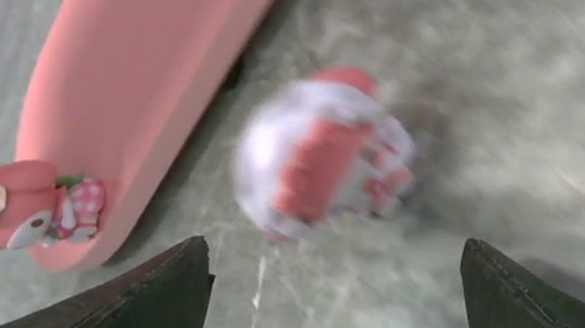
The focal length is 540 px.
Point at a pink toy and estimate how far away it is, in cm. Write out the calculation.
Position in the image: (321, 151)
Edges: (303, 80), (335, 211)
Size in the image = √((335 − 303)² + (211 − 80)²) = 135 px
True size ≈ 4.0 cm
Depth = focal length × true size ÷ size in the image = 540 × 4.0 ÷ 135 = 16.0 cm
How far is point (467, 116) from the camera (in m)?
0.179
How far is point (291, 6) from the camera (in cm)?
24.6
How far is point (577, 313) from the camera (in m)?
0.091
